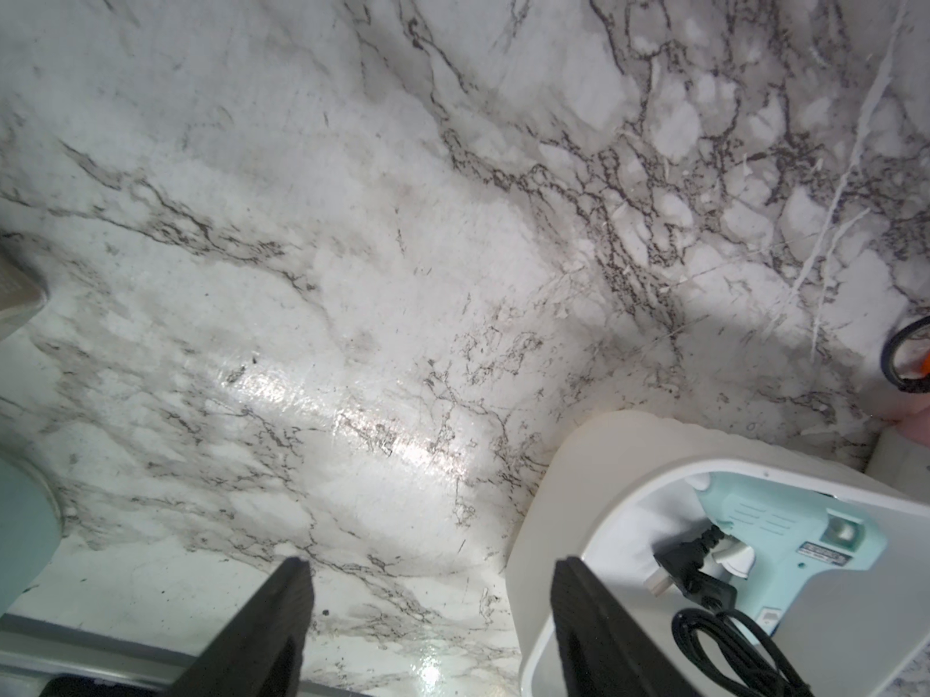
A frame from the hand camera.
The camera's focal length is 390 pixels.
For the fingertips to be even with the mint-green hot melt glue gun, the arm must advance 8.7 cm.
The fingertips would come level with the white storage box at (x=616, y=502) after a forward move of 5.3 cm.
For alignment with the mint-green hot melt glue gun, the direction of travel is right.
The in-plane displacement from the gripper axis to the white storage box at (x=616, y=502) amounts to 7.7 cm to the right and 3.3 cm down.
